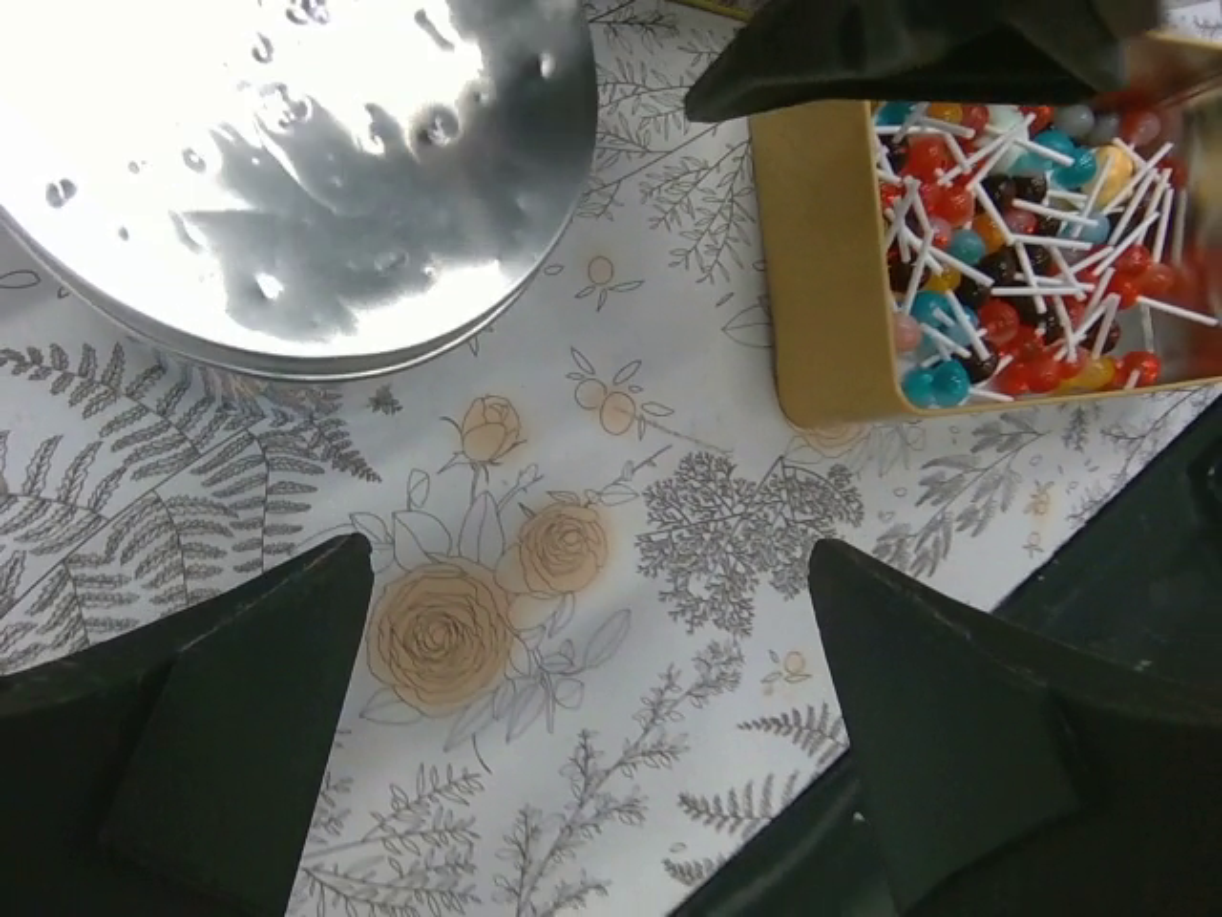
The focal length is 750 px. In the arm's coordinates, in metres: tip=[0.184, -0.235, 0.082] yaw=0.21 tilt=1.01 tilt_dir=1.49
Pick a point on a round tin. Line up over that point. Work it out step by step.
Round tin: pixel (294, 190)
Going straight down, the gripper lands at: (496, 544)
Error right in the picture ≈ -0.057 m
Error up in the picture ≈ 0.048 m
Picture right, in the arm's axes = (cos(yaw), sin(yaw)) = (cos(0.21), sin(0.21)) = (0.978, 0.208)
Picture up, in the arm's axes = (-sin(yaw), cos(yaw)) = (-0.208, 0.978)
Move = error right × picture right + error up × picture up = -0.057 × (0.978, 0.208) + 0.048 × (-0.208, 0.978) = (-0.066, 0.035) m
Target = tip + move = (0.184, -0.235) + (-0.066, 0.035) = (0.118, -0.200) m
Distance to move = √((-0.066)² + 0.035²) = 0.075 m
Lined up already (within 0.02 m)? 0.075 ≥ 0.02, so no
